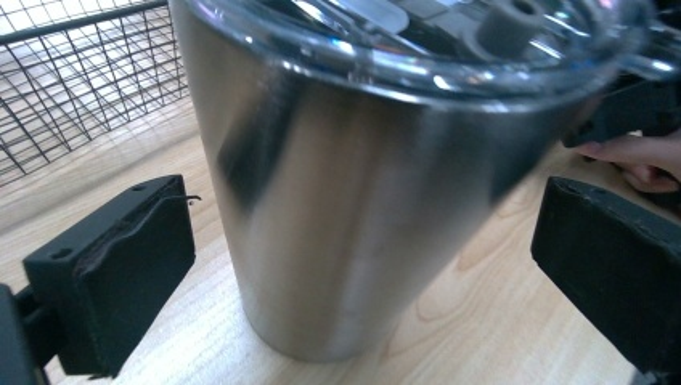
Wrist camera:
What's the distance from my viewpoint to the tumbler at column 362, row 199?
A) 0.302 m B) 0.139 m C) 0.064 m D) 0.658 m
C
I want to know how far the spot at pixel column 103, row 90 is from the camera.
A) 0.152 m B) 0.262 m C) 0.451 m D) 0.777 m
B
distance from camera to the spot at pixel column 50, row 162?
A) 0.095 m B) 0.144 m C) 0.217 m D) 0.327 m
C
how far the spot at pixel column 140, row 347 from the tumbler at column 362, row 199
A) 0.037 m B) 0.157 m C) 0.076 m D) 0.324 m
B
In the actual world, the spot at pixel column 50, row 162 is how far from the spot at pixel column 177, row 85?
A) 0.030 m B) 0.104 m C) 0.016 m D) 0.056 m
B
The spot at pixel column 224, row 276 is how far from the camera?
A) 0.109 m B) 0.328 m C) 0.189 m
C
